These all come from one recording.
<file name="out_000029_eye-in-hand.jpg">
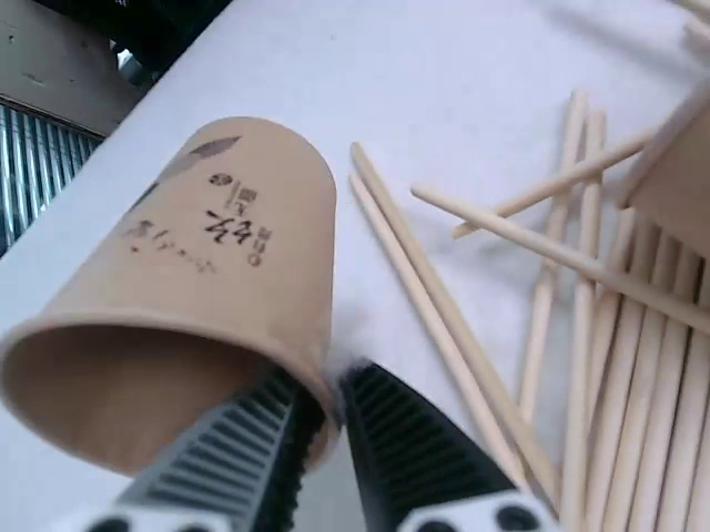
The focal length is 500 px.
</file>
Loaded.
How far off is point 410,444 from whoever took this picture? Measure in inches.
Roughly 3.9 inches from the viewpoint.
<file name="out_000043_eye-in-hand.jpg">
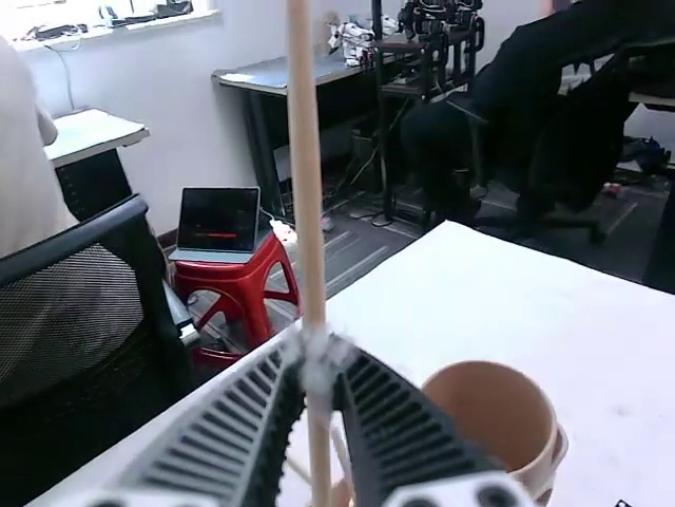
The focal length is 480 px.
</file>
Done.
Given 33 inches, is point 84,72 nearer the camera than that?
nope
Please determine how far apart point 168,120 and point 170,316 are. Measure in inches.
About 65.6 inches apart.
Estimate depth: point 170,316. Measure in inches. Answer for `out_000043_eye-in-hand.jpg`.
Point 170,316 sits about 29.8 inches away.
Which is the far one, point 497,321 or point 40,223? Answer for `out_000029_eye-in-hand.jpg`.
Point 40,223, it's more distant.
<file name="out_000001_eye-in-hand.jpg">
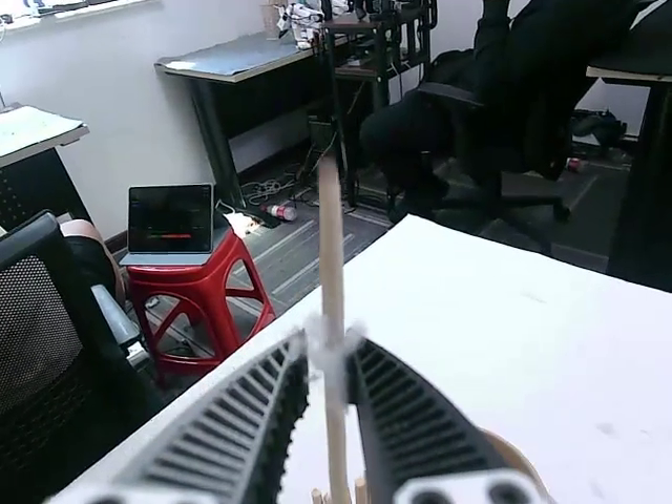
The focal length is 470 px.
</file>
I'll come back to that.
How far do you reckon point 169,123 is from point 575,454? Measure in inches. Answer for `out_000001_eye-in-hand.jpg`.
They're about 86.5 inches apart.
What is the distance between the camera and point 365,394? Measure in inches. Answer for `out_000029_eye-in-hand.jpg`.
It's 4.5 inches away.
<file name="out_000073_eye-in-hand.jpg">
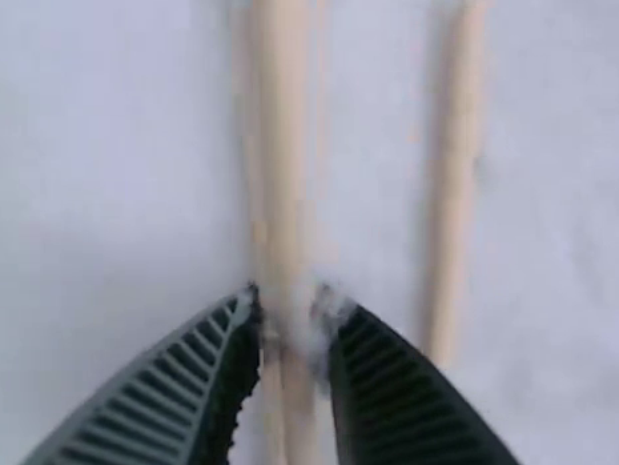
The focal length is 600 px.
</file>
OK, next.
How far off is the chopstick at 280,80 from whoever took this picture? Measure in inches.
About 4.1 inches.
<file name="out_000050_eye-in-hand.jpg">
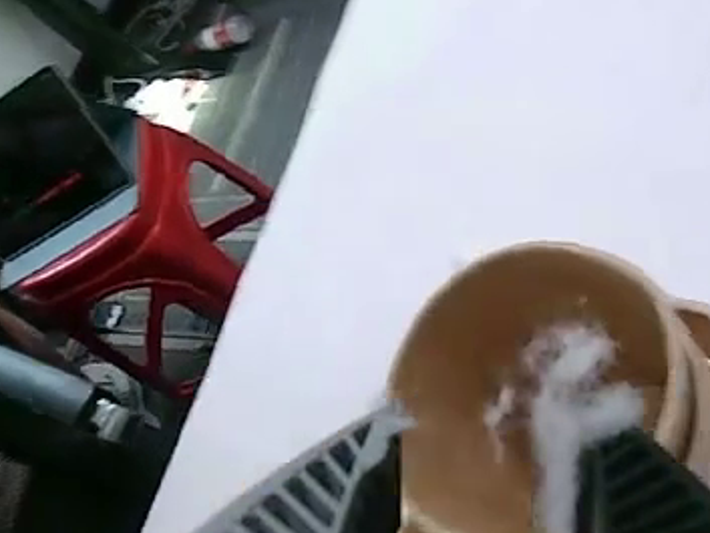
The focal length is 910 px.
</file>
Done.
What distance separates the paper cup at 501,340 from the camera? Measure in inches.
I'd estimate 9.1 inches.
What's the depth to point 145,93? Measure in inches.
I'd say 96.5 inches.
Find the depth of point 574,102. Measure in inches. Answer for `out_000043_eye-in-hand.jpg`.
Close to 58.7 inches.
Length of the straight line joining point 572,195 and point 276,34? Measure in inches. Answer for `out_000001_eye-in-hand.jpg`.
The distance is about 60.4 inches.
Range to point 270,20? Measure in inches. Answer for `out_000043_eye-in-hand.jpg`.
I'd say 91.7 inches.
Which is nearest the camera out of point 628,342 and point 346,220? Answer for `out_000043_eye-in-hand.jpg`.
The closer one is point 628,342.
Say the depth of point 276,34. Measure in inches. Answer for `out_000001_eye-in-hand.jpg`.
That's 85.9 inches.
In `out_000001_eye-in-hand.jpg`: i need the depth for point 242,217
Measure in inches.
The depth is 94.7 inches.
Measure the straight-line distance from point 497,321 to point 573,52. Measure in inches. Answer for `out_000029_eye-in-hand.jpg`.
Close to 3.9 inches.
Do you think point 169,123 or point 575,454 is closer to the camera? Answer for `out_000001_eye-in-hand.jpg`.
Point 575,454 is the nearer one.
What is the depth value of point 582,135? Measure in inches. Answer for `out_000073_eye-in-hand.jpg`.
Looks like 4.2 inches.
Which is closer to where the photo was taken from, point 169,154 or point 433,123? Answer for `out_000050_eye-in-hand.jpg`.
Point 433,123, by the look of it.
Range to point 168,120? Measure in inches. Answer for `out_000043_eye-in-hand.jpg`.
Maybe 85.7 inches.
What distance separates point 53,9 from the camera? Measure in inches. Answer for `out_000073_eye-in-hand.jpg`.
I'd say 4.0 inches.
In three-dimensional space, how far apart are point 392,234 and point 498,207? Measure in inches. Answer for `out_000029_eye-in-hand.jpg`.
Close to 1.7 inches.
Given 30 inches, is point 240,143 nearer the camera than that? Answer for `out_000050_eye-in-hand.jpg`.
nope
